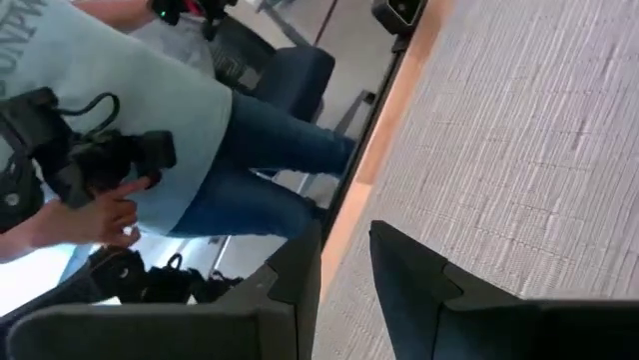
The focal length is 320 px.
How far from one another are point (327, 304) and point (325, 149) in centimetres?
73.1

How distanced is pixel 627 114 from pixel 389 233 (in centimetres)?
20.0

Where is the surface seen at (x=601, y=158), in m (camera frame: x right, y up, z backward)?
(0.171, 0.014, -0.193)

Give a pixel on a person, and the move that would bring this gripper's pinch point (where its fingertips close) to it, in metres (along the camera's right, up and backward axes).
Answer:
(175, 100), offset (-0.286, 0.177, -0.528)

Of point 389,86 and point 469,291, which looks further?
point 389,86

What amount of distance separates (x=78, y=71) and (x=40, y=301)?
34.9cm

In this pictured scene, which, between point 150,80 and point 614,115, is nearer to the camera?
point 614,115

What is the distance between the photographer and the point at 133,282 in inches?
17.42

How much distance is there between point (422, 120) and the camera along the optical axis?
12.23 inches

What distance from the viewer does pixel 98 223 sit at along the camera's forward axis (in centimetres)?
45.0

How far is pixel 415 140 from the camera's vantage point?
30.8 cm

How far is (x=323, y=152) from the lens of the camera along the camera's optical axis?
3.293 ft

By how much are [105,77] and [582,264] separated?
2.164ft

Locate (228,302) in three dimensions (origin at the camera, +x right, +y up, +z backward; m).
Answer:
(-0.015, -0.021, -0.056)

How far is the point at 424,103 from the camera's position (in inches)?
12.48

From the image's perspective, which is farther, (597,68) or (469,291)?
(597,68)

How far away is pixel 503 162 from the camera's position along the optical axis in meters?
0.237

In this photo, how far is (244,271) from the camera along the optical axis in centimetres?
176.0
